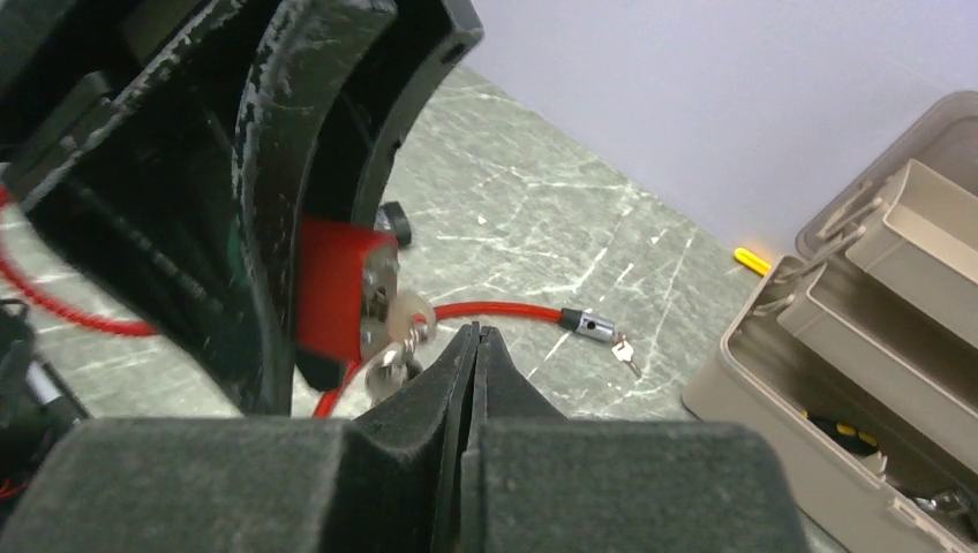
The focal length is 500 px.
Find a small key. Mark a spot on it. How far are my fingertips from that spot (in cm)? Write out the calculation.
Where the fingertips would meet: pixel (478, 337), depth ≈ 14.9 cm
Small key: pixel (623, 350), depth ≈ 57.0 cm
Forward = object depth − fingertip depth = 57.0 − 14.9 = 42.1 cm
Right of the fingertips ≈ 14.8 cm
Down from the fingertips ≈ 6.9 cm
Total distance = √(forward² + right² + down²) = √(42.1² + 14.8² + 6.9²) = 45.2 cm
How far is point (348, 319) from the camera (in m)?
0.122
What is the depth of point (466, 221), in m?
0.640
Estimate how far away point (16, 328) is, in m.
0.309
